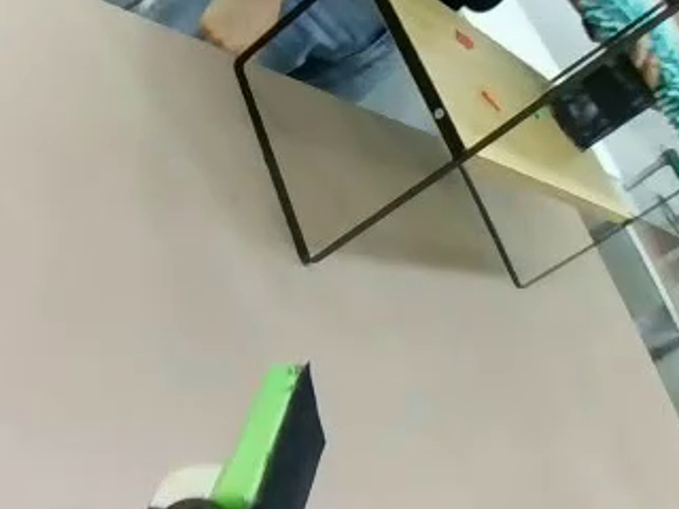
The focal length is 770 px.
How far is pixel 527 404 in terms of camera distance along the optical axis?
779mm

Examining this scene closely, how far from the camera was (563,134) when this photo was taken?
779mm

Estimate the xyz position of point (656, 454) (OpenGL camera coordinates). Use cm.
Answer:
(44.2, -29.0, -99.8)

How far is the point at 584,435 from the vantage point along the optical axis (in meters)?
0.85

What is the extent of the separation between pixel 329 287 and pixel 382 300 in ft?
0.24

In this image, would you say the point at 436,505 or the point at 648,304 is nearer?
the point at 436,505

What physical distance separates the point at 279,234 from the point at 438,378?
7.72 inches

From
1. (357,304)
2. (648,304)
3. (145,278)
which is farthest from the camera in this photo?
(648,304)

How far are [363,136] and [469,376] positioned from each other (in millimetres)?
272

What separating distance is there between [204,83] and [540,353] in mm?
494

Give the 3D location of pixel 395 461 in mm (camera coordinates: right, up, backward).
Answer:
(42, -155, -562)

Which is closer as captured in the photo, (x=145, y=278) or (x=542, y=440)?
(x=145, y=278)

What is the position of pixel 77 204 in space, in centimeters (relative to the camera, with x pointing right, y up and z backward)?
(-16.0, 2.8, -45.0)

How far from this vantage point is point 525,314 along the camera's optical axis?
35.25 inches

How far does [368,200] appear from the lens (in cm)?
73.5

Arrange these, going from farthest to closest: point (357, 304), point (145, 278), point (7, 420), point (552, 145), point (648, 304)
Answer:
point (648, 304)
point (552, 145)
point (357, 304)
point (145, 278)
point (7, 420)

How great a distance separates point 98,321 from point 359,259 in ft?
0.97

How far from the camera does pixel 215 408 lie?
0.46 m

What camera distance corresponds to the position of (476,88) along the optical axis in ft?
2.00

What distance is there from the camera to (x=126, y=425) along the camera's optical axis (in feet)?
1.30

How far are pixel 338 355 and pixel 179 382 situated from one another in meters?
0.16

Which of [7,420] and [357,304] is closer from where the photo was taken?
[7,420]

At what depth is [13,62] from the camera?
0.46 meters
